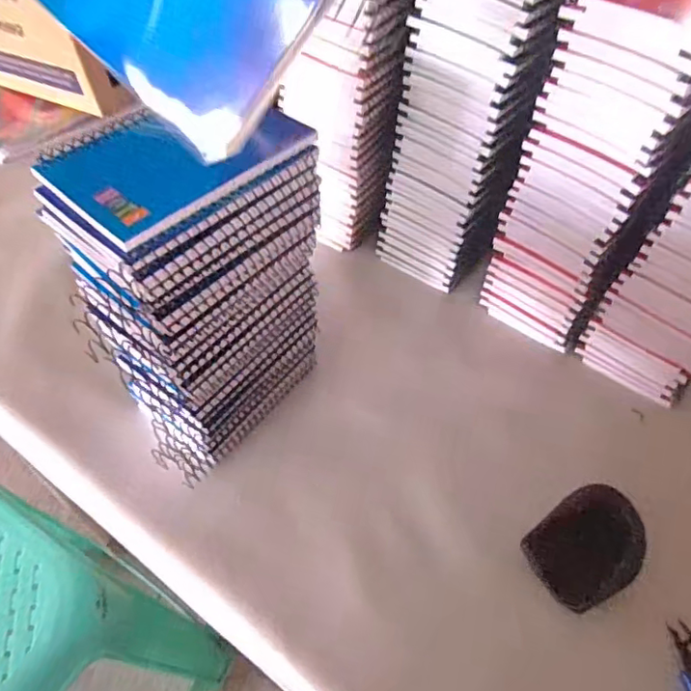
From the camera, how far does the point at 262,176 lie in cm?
31.0

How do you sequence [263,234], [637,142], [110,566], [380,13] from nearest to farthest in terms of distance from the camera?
[263,234], [637,142], [380,13], [110,566]

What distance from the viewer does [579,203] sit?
1.397 feet

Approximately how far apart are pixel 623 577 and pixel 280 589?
239 mm

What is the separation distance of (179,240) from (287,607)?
0.865ft

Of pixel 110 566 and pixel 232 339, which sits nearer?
pixel 232 339

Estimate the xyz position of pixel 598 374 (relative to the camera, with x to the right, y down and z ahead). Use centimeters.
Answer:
(23.1, 2.7, 51.4)

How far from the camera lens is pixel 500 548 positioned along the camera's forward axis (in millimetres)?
402

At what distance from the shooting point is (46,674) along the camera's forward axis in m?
0.576

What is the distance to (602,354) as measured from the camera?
0.508 meters

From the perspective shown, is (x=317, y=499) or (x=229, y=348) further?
(x=317, y=499)

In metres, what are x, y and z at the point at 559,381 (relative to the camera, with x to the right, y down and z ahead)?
(0.191, 0.032, 0.504)

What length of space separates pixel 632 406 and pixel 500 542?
0.618 ft

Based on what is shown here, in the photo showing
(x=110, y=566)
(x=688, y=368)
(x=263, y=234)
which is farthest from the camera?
(x=110, y=566)

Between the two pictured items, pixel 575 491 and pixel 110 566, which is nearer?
pixel 575 491

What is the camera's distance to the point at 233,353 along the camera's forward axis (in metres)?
0.381

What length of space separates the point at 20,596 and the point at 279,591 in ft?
1.214

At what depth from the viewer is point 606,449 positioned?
45.9 cm

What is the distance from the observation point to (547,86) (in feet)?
1.285

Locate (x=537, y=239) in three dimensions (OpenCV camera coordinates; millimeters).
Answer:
(160, -88, 472)

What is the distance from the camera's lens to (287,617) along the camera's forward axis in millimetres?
390

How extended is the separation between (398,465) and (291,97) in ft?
1.076

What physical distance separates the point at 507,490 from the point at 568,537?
5.2cm
